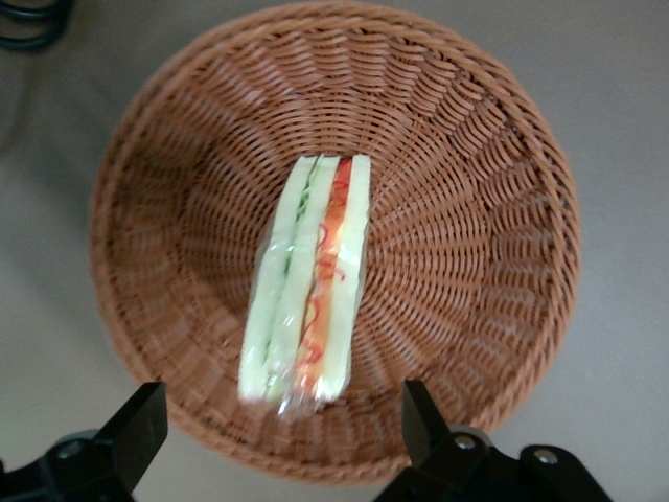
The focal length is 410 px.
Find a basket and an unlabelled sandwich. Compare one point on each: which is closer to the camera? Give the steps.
Basket: at (470, 209), depth ≈ 27.3 cm
Unlabelled sandwich: at (309, 277), depth ≈ 20.9 cm
Comparison: 20.9 < 27.3
Closer: unlabelled sandwich
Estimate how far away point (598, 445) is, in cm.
30.8
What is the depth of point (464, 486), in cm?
8.9
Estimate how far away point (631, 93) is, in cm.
26.9
